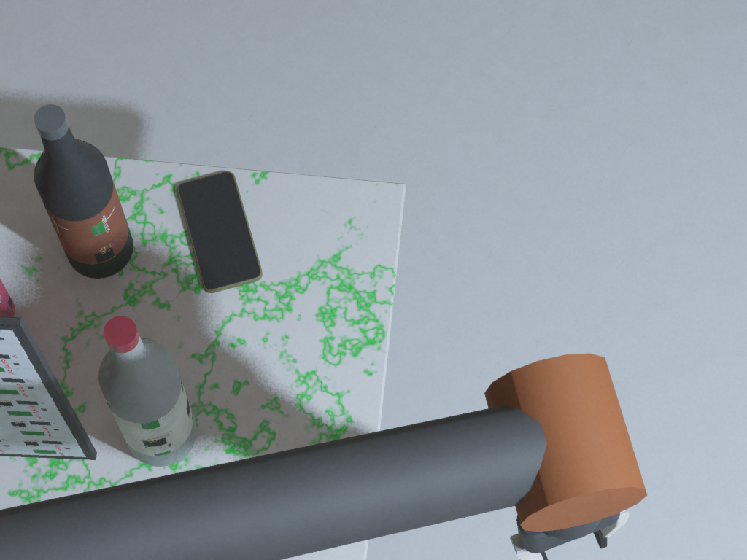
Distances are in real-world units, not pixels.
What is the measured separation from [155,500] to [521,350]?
1.387m

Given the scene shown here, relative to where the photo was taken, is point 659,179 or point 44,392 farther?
point 659,179

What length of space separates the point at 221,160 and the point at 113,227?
0.878 m

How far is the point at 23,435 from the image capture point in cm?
154.3

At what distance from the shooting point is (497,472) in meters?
1.167

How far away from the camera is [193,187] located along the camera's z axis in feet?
5.940

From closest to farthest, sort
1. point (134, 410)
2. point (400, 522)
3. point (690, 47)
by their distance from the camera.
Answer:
point (400, 522) → point (134, 410) → point (690, 47)

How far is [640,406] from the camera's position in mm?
2392

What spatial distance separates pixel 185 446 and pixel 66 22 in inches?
47.47

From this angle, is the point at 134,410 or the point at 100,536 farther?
the point at 134,410

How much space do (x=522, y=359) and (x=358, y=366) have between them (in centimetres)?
73.1

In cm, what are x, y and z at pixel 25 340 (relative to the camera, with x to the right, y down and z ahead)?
(-28.6, 4.9, 129.9)

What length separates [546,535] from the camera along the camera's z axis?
1.348 metres

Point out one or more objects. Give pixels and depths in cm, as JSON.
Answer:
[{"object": "phone", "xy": [219, 232], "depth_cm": 178.8}]

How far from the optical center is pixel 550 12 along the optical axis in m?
2.668

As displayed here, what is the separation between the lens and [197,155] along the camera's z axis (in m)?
2.561

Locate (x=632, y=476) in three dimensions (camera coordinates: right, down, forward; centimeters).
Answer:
(19.4, 14.7, 118.2)

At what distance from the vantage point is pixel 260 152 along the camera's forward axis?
2.563m
